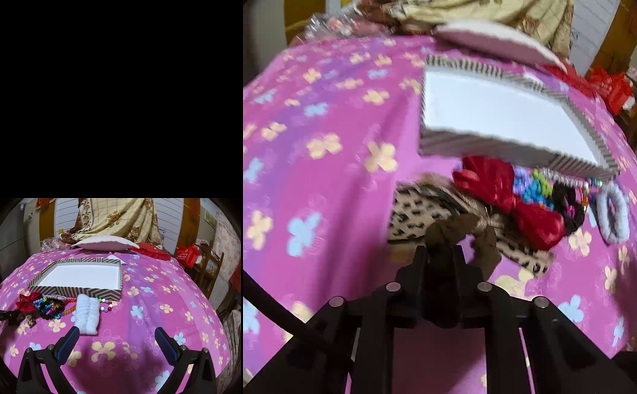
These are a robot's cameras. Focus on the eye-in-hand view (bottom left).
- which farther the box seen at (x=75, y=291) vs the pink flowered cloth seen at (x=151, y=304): pink flowered cloth
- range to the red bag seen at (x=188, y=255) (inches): 28.7
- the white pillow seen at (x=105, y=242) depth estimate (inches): 18.6
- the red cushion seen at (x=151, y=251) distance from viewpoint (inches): 23.2
